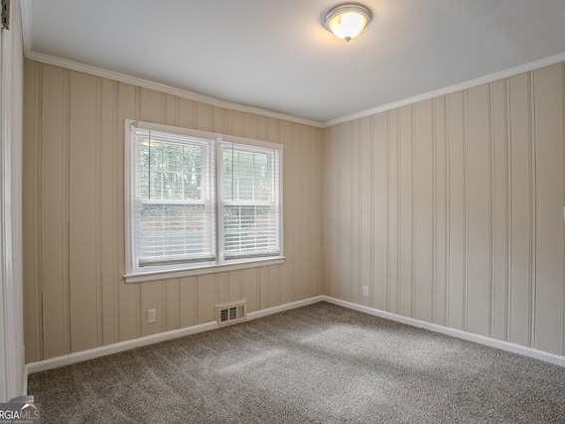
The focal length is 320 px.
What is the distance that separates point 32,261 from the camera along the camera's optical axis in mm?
2634

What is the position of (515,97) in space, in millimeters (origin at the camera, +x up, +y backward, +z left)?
(1018, -2815, -2082)

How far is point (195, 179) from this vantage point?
11.4 ft

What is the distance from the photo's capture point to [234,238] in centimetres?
382

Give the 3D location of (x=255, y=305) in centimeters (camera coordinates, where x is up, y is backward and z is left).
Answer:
(-113, -395, 32)

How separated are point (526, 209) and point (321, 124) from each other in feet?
8.96

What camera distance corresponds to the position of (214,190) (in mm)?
3610

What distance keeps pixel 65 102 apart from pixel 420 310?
396 cm

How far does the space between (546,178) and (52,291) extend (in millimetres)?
4197

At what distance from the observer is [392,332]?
11.2 feet

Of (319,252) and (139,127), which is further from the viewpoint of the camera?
(319,252)

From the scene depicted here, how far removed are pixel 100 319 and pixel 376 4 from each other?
326 cm

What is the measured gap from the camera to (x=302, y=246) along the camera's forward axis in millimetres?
4465

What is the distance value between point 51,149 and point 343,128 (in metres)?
3.24

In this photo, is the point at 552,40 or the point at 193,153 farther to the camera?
the point at 193,153

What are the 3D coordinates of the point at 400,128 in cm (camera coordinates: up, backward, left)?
(96, -370, -137)

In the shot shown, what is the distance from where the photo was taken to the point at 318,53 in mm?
2594

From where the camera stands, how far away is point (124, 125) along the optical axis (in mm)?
3065

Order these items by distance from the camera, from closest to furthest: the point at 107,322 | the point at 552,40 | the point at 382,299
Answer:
the point at 552,40 < the point at 107,322 < the point at 382,299

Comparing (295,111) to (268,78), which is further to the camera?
(295,111)

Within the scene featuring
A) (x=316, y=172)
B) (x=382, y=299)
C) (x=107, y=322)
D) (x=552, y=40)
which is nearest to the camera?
(x=552, y=40)

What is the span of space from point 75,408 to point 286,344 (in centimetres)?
170

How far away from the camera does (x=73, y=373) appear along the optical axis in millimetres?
2597
